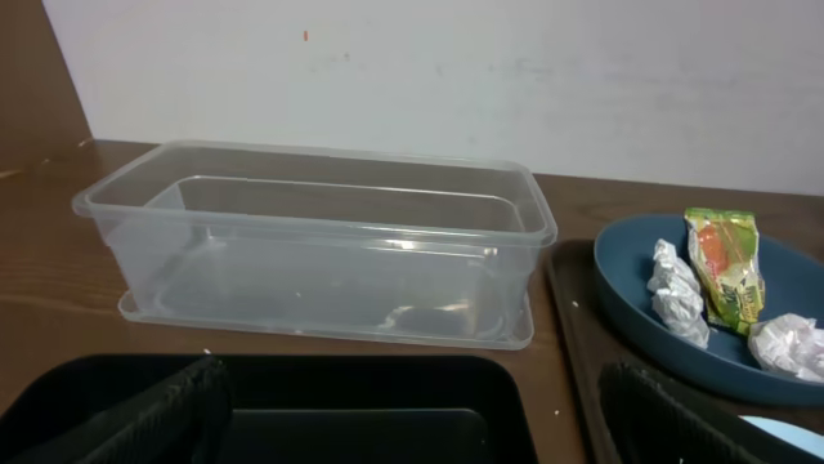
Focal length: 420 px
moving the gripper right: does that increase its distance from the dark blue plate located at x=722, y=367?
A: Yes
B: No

B

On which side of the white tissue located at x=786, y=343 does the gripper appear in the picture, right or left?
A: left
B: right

A

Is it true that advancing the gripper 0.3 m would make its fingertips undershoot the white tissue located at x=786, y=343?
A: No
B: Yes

A

